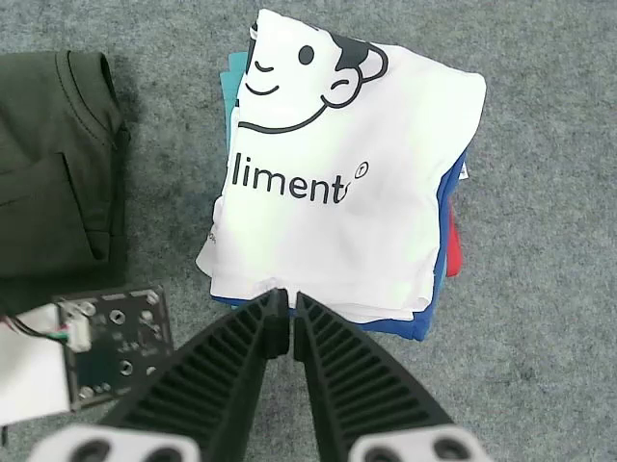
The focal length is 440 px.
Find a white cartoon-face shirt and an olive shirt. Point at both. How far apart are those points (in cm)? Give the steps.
White cartoon-face shirt: pixel (337, 174), depth ≈ 26.1 cm
Olive shirt: pixel (53, 163), depth ≈ 27.2 cm
Offset in the image plane ≈ 17.6 cm
Depth offset = 27.2 - 26.1 = 1.1 cm
Straight-line distance = √(offset in the image plane² + depth offset²) = √(17.6² + 1.1²) = 17.6 cm
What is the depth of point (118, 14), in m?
0.31
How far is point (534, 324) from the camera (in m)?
0.34
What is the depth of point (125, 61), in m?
0.30
